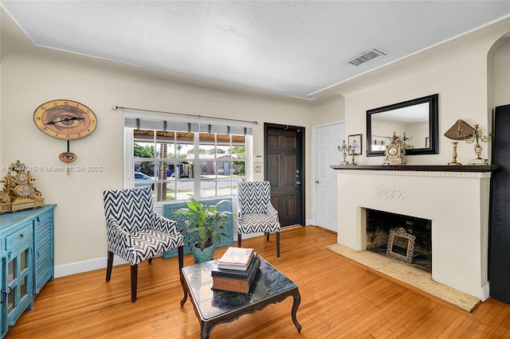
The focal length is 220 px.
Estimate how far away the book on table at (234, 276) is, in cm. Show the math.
Endpoints: (211, 271), (258, 271)
Real size ≈ 33.0 cm
Size in the image = 258 − 211 = 47 px
Depth = focal length × real size ÷ size in the image = 220 × 33.0 ÷ 47 = 154.5 cm
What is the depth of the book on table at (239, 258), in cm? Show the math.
Endpoints: (217, 267), (256, 253)
Real size ≈ 30.8 cm
Size in the image = √((256 − 217)² + (267 − 253)²) = 41 px
Depth = focal length × real size ÷ size in the image = 220 × 30.8 ÷ 41 = 165.3 cm
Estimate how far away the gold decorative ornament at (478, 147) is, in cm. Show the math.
Endpoints: (477, 124), (471, 165)
Real size ≈ 39.1 cm
Size in the image = √((477 − 471)² + (165 − 124)²) = 41 px
Depth = focal length × real size ÷ size in the image = 220 × 39.1 ÷ 41 = 209.8 cm
